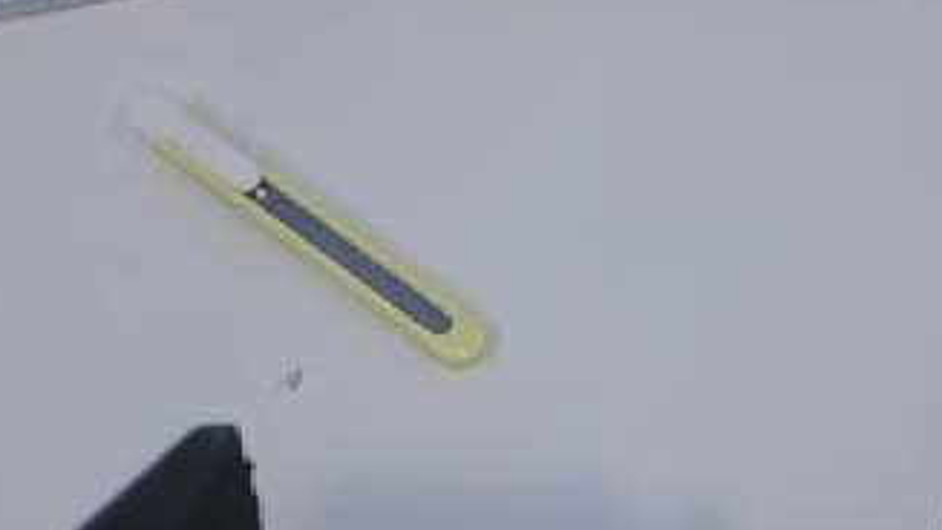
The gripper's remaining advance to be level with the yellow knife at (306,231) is 25 centimeters.
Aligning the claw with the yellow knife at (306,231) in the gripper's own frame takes 7 centimeters left and 10 centimeters down.
